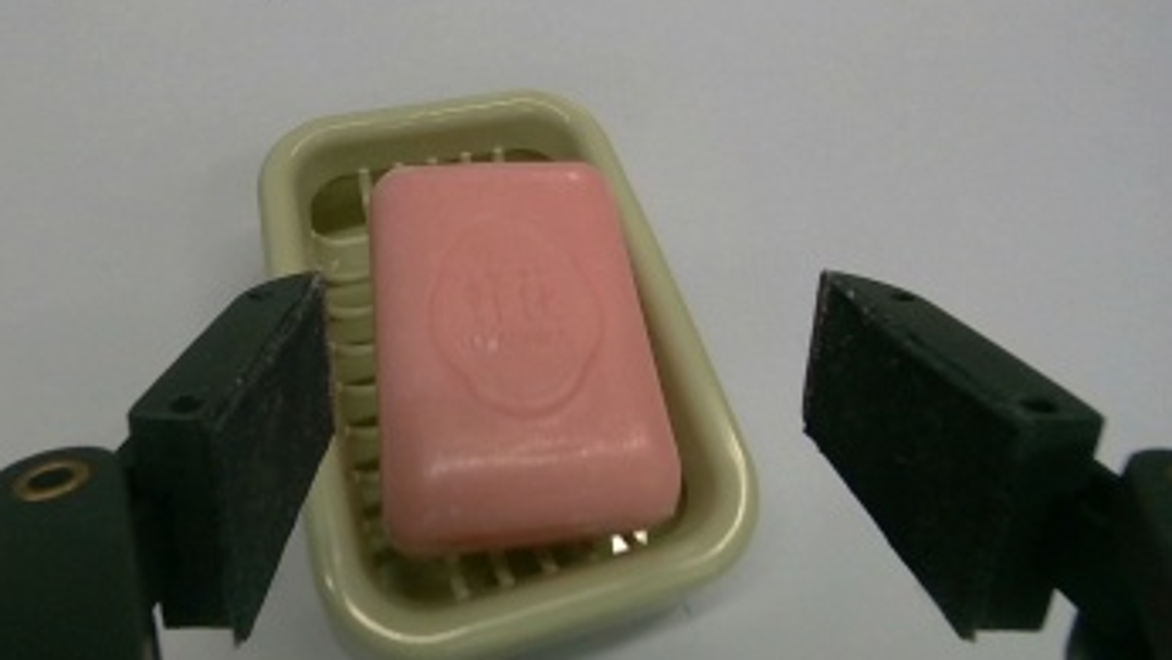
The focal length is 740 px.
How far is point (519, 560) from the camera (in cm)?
13.6
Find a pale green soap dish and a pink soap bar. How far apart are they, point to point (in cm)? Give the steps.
Pale green soap dish: at (435, 617), depth ≈ 12.5 cm
Pink soap bar: at (530, 441), depth ≈ 12.8 cm
Offset in the image plane ≈ 3.3 cm
Depth offset = 12.8 - 12.5 = 0.3 cm
Distance = sqrt(offset in the image plane^2 + depth offset^2) = sqrt(3.3^2 + 0.3^2) = 3.3 cm
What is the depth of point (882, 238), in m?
0.214
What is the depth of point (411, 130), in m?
0.183
